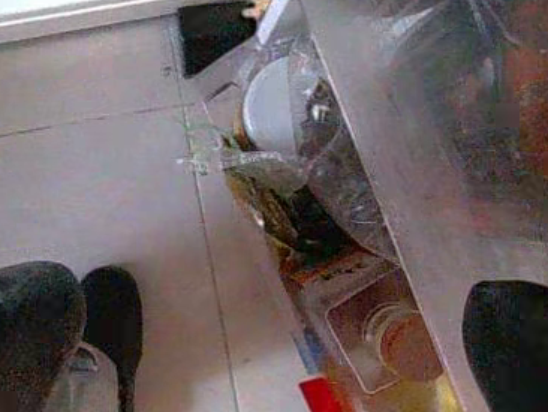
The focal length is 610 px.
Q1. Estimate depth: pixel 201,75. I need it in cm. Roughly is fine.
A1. 62 cm.

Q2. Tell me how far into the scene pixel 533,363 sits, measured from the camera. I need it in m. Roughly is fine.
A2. Looks like 0.08 m.

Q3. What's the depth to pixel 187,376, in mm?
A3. It's roughly 647 mm from the lens.

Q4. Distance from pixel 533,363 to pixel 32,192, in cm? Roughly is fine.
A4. It's about 60 cm.

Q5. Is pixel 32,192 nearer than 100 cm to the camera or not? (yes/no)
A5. yes

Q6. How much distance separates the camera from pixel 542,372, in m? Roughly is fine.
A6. 0.08 m or so.

